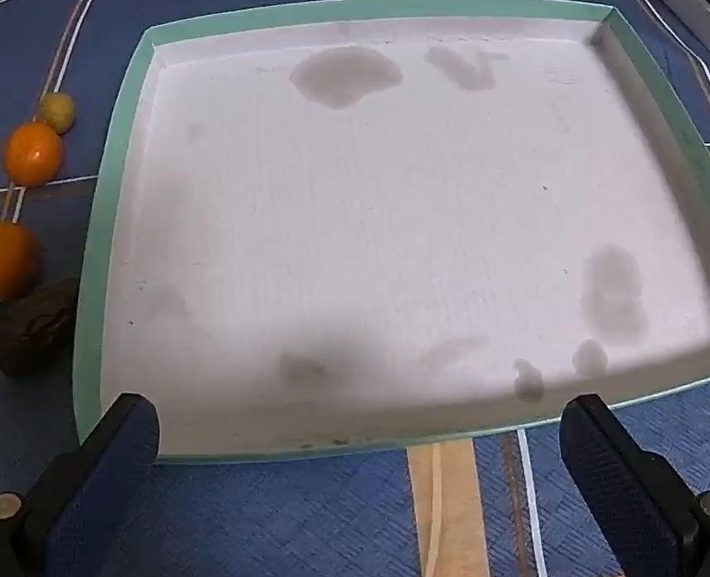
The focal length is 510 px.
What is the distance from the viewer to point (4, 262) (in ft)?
0.63

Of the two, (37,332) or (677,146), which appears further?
(677,146)

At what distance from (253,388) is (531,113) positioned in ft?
0.65

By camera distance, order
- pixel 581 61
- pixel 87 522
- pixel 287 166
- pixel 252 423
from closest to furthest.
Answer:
pixel 87 522 → pixel 252 423 → pixel 287 166 → pixel 581 61

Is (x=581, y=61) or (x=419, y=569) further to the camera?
(x=581, y=61)

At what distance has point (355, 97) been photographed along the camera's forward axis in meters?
0.26

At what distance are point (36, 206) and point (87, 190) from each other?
33 millimetres

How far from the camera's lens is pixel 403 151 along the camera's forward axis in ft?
0.79

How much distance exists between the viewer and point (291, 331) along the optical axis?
20.4 cm

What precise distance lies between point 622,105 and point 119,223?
281 mm

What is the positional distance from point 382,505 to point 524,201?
0.15 metres

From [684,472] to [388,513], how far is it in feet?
0.42

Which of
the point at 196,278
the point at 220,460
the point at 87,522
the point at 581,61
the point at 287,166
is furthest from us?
the point at 581,61

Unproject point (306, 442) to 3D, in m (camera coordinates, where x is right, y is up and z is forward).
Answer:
(-0.018, -0.059, 0.187)

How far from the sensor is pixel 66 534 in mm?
65

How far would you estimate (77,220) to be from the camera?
23.0cm

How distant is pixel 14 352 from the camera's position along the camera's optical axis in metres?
0.18

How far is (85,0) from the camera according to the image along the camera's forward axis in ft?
1.01

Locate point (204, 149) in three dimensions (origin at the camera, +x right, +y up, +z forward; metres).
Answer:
(-0.076, 0.070, 0.244)

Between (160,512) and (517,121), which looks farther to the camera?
(517,121)

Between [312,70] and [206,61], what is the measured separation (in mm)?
66

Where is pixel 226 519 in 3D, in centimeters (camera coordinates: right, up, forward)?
(-4.8, -8.8, 17.4)

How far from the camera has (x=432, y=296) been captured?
210 millimetres
